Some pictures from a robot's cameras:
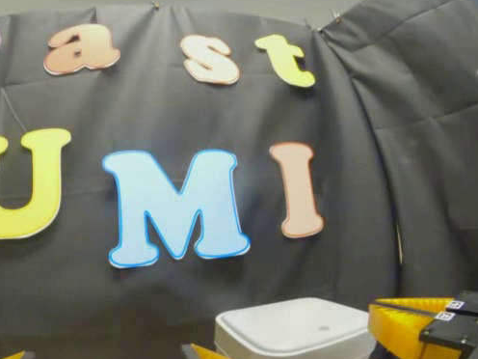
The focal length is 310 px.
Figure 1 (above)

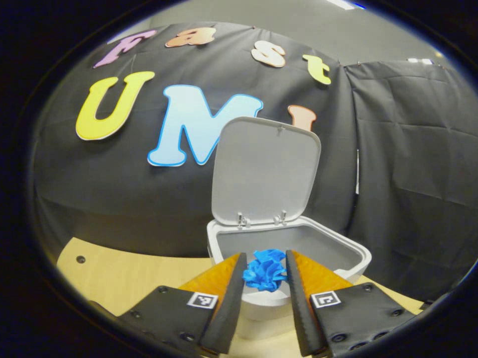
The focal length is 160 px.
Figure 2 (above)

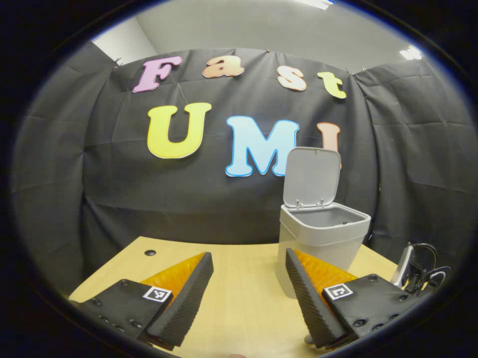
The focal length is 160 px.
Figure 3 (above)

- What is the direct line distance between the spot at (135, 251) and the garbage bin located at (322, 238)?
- From the spot at (135, 251) to the garbage bin located at (322, 238) it is 78.4 centimeters.
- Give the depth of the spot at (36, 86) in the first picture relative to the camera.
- The distance from the camera to the spot at (36, 86) in the first picture is 79.1 centimeters.
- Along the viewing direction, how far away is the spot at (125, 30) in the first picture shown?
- The spot at (125, 30) in the first picture shown lies at roughly 99.6 centimeters from the camera.
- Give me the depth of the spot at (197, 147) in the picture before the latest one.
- The spot at (197, 147) in the picture before the latest one lies at roughly 54.2 centimeters from the camera.
